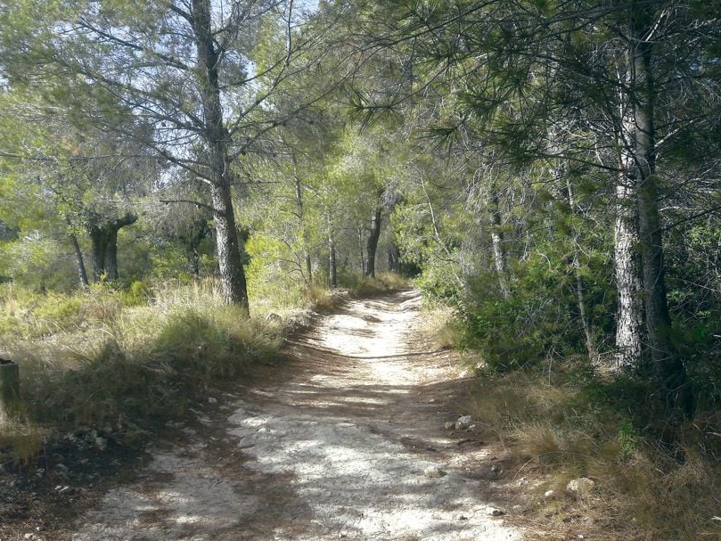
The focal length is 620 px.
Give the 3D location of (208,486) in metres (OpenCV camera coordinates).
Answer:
(-1.28, 1.80, 5.09)

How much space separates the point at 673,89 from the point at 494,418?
3.37m

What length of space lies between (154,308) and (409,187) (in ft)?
23.0

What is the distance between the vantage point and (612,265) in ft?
22.3

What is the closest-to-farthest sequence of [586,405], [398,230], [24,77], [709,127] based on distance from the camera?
[709,127] < [586,405] < [24,77] < [398,230]

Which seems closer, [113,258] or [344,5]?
[344,5]

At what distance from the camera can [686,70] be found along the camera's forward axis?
4670mm

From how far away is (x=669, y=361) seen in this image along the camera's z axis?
4.95m

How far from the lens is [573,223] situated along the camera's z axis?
563cm

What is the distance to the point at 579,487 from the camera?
14.8ft

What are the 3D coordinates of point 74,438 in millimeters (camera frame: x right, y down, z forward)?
(-2557, 1507, 5355)

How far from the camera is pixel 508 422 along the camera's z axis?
20.0ft

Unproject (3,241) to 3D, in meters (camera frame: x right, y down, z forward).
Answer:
(-12.26, -0.98, 20.37)

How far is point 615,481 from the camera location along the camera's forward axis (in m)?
4.41

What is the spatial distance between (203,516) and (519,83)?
3.92 meters

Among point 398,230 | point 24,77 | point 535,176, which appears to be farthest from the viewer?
point 398,230

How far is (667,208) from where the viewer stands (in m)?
4.59

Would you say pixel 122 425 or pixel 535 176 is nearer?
pixel 122 425

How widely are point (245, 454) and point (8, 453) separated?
2.06m

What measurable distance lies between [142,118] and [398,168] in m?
6.56

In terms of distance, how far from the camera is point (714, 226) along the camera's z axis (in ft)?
17.7

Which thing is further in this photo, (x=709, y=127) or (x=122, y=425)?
(x=122, y=425)

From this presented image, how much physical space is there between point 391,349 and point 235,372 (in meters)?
4.55
